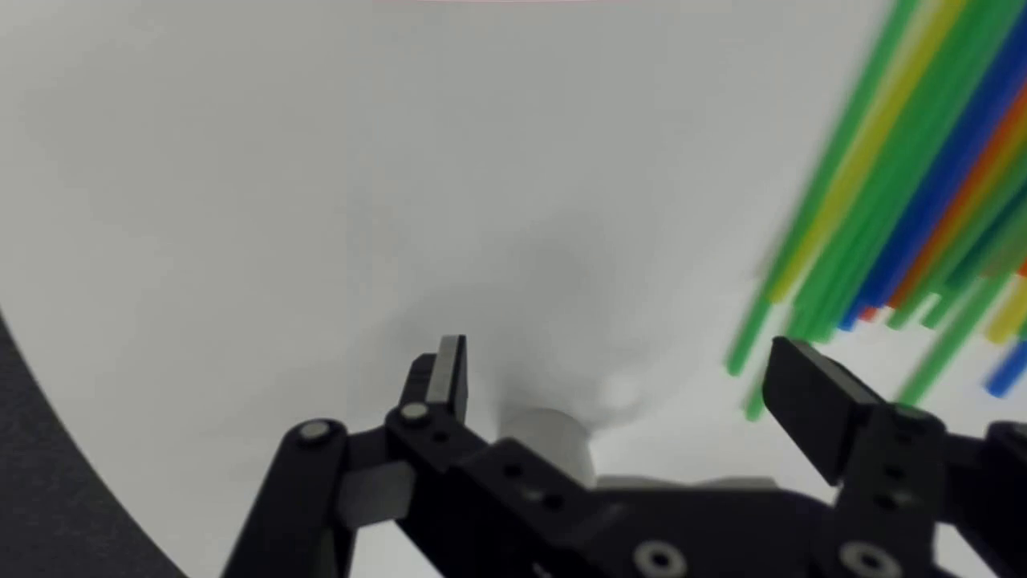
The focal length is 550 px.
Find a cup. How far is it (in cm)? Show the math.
Position in the image: (550, 440)
Endpoints: (511, 412), (591, 459)
Apparent span = √((591 - 511)² + (459 - 412)²) = 93 px
Real span ≈ 6.2 cm
Distance = focal length · real span / apparent span = 550 · 6.2 / 93 = 36.7 cm
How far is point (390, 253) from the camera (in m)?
0.327
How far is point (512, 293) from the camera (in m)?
0.330
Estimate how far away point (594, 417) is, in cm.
36.6
